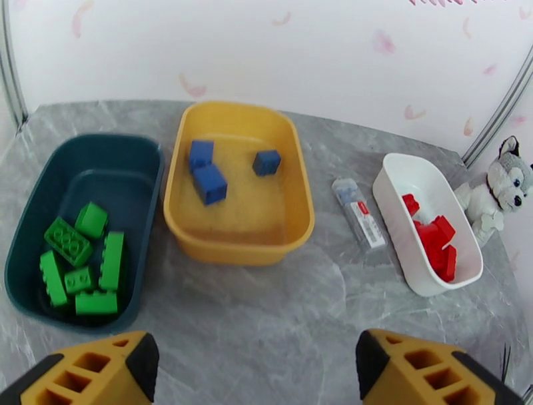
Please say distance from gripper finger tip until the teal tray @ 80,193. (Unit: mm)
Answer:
349 mm
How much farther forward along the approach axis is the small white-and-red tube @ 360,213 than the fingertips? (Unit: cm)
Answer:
28.6 cm
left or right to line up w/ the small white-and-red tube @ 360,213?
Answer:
right
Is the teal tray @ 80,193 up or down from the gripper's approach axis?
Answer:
down
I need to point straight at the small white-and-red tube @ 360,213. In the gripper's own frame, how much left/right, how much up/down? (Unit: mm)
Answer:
147 mm right and 102 mm down
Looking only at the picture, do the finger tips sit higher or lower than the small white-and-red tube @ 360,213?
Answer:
lower
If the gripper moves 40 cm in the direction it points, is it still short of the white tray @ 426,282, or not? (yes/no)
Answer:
no
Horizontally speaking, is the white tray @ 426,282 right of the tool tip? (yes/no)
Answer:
yes
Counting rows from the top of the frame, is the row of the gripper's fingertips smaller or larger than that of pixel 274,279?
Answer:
larger
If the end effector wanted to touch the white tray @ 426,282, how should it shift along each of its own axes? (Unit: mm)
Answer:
223 mm right, 149 mm down and 175 mm forward
